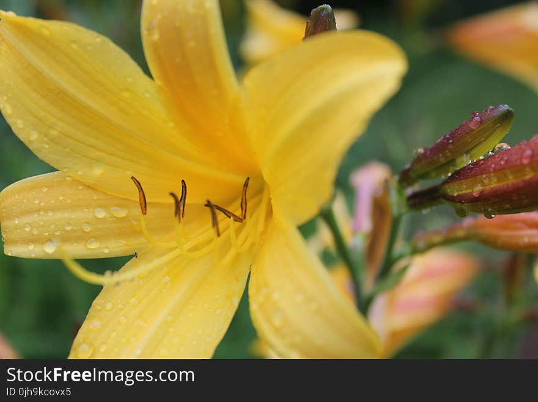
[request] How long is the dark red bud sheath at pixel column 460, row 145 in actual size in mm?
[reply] 39 mm
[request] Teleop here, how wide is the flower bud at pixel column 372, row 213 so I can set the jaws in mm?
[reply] 14 mm
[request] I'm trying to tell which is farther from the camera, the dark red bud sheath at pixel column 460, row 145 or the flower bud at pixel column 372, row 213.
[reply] the flower bud
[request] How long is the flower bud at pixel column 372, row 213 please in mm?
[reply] 45 mm
